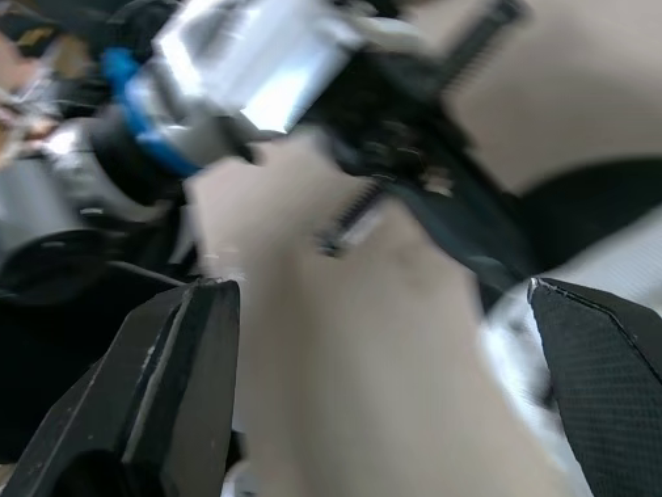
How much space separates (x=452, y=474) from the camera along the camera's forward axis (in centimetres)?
18.5

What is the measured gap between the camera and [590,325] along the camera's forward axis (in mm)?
80

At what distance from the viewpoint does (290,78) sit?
14.5 centimetres

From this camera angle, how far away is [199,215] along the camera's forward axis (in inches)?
16.23

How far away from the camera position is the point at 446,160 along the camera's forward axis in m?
0.195

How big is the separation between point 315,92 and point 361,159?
5.3 centimetres

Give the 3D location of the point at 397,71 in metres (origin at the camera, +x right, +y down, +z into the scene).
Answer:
(0.025, -0.065, 0.188)

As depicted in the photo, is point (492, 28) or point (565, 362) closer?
point (565, 362)

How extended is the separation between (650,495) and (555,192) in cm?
15.6

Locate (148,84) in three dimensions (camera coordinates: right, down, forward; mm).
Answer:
(-90, -81, 251)

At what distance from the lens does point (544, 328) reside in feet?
0.325

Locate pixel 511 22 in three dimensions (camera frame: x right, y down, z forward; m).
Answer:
(0.064, -0.080, 0.178)

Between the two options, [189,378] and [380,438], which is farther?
[380,438]

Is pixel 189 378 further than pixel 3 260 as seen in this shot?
No

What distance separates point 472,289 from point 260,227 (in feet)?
0.556

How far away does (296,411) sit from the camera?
248mm

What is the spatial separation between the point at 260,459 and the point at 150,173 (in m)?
0.160

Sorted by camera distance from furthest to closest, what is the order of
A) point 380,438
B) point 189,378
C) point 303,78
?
point 380,438
point 303,78
point 189,378

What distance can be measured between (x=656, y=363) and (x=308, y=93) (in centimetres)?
11.0

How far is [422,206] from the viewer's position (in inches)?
7.61

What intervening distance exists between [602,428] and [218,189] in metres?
0.368

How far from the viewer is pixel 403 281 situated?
242 mm

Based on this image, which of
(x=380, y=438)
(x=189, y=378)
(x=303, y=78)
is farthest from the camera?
(x=380, y=438)
